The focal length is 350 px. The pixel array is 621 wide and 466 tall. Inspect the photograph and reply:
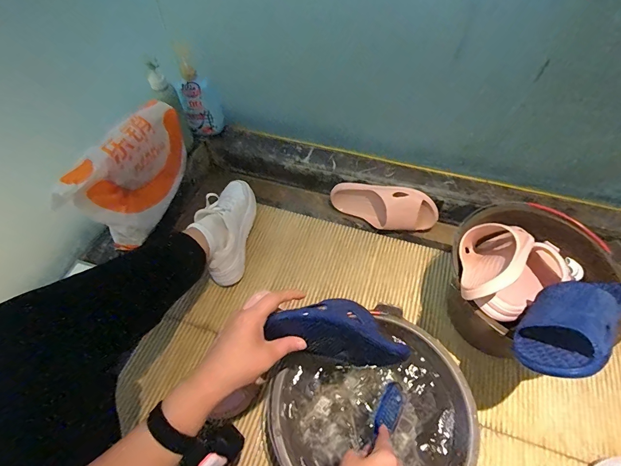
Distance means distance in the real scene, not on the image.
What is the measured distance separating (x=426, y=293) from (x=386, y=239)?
0.16 m

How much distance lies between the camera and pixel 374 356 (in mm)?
556

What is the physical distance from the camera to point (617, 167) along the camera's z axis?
0.69m

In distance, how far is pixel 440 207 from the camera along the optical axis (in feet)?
2.75

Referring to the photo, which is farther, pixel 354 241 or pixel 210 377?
pixel 354 241

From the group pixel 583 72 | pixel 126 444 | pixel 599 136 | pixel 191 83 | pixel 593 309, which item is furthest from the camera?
pixel 191 83

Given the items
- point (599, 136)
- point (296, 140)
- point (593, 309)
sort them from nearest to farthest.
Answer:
point (593, 309) < point (599, 136) < point (296, 140)

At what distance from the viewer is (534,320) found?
18.76 inches

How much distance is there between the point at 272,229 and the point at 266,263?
0.300 feet

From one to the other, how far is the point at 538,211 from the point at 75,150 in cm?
97.0

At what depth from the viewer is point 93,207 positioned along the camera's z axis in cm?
63.8

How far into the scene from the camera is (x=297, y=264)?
815mm

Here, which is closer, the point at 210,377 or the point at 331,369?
the point at 210,377

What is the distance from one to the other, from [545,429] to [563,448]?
35 mm

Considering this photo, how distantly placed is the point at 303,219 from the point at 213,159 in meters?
0.30

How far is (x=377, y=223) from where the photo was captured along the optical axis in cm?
83.6

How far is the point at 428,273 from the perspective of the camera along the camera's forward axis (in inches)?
30.92

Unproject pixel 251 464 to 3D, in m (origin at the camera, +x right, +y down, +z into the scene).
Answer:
(-0.100, 0.396, 0.592)

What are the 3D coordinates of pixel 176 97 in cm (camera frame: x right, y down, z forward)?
(-30.9, -31.3, 79.8)

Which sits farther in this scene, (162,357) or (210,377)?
(162,357)

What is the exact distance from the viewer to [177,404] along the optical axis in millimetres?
359

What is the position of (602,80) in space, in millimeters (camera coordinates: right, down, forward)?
(495, -259, 587)

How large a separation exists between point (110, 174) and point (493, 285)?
0.65 metres
